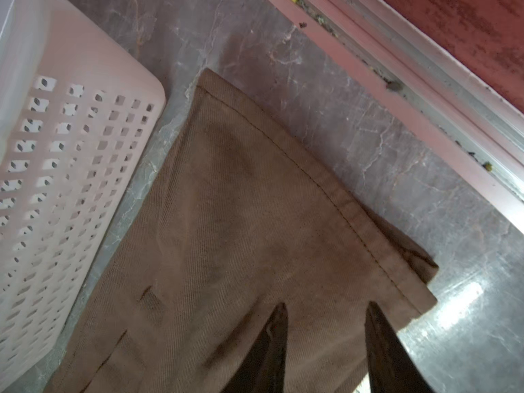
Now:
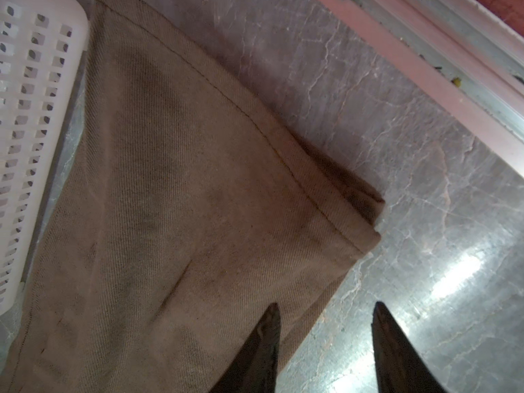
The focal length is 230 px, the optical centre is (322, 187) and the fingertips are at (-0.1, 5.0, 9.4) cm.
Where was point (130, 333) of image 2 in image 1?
[180, 377]
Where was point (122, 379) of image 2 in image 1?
out of view
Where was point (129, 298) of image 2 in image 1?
[188, 344]
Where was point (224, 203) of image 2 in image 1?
[289, 259]
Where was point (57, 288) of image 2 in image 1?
[105, 328]
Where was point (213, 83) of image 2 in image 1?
[291, 157]
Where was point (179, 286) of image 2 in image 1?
[241, 336]
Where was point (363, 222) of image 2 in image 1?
[420, 283]
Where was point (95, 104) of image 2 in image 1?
[179, 168]
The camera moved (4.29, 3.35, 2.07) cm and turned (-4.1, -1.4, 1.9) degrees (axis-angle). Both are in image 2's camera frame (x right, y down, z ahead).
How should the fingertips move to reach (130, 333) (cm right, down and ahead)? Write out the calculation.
Same point in image 1: (180, 377)
Lens distortion: small
Corrected for the turn = (180, 377) rotated by (4.1, 1.4, -1.9) degrees = (201, 353)
Parallax in x = 201 − 130 = 71 px
Pixels from centre = 201 − 322 = -121 px
Depth = (focal length × move right − pixels from centre × move ahead) / parallax = (230 × 4.29 − (-121) × 2.07) / 71 = (986.7 − (-250.47)) / 71 = 1237.17 / 71 = 17.4 cm
Right of the camera ≈ -14.6 cm
Down from the camera ≈ 10.3 cm
From the fingertips = (right, down, depth) − fingertips = (-14.6, 10.3, 17.4) − (-0.1, 5.0, 9.4) = (-14.5, 5.3, 8.0) cm
If I closed now, would that point be between the fingertips? no
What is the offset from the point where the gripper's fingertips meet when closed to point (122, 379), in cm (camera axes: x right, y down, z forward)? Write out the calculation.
Same point in image 1: out of view, so can't triangulate
Depth ≈ 17.6 cm
Right of the camera ≈ -15.4 cm
Down from the camera ≈ 13.8 cm
From the fingertips = (right, down, depth) − fingertips = (-15.4, 13.8, 17.6) − (-0.1, 5.0, 9.4) = (-15.3, 8.8, 8.2) cm
If I closed now, would that point be between the fingertips? no
